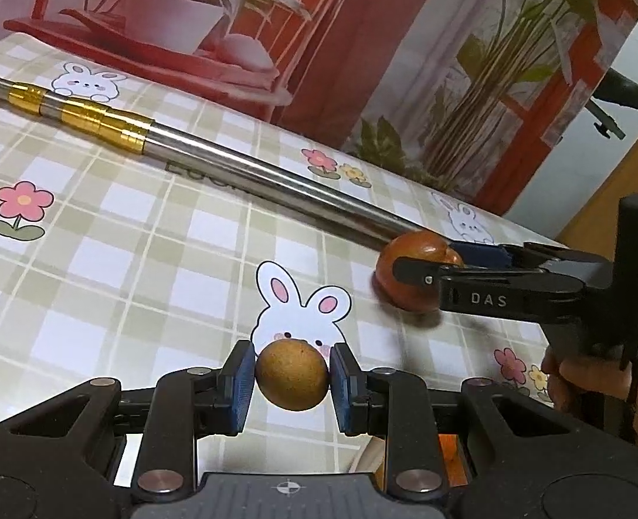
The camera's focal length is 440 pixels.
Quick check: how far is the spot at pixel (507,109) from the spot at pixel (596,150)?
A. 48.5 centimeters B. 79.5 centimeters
A. 48.5 centimeters
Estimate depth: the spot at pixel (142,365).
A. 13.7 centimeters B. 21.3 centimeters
B. 21.3 centimeters
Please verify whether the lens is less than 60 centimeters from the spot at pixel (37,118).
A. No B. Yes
B. Yes
